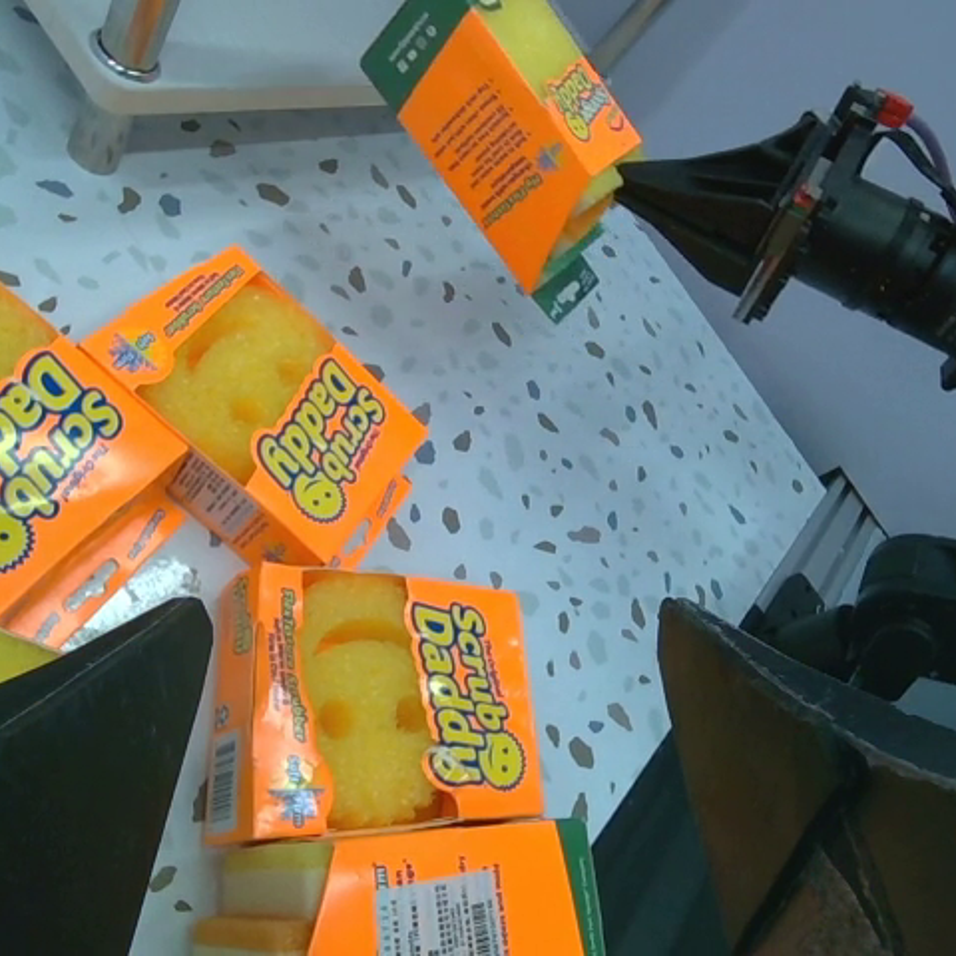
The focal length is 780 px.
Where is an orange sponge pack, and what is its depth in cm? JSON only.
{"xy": [373, 708], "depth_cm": 31.3}
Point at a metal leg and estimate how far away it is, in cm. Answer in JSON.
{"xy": [130, 38], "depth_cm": 33.7}
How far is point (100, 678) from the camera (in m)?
0.10
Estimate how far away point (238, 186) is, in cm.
45.1
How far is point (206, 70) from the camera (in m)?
0.38
